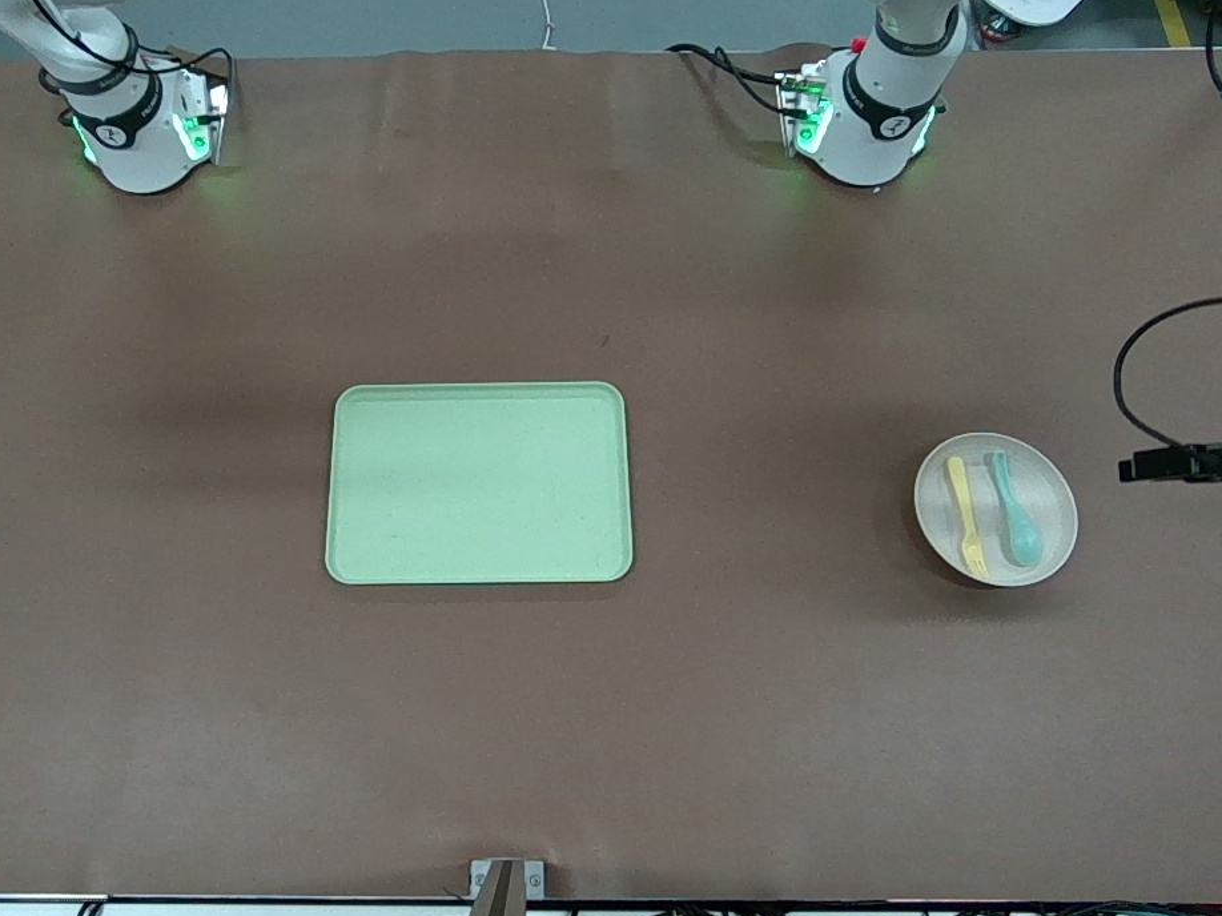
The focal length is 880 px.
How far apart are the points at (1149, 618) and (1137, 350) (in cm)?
36.9
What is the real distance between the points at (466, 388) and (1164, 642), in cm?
90.3
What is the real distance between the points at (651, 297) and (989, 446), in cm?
47.7
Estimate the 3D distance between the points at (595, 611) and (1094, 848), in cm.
60.0
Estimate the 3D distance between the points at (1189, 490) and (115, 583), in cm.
136.3
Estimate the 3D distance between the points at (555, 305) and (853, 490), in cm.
46.5
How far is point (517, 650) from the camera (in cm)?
105.9
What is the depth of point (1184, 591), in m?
1.066
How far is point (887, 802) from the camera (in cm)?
98.9
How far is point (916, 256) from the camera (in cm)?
124.7
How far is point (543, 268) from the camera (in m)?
1.243
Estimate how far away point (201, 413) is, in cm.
118.3
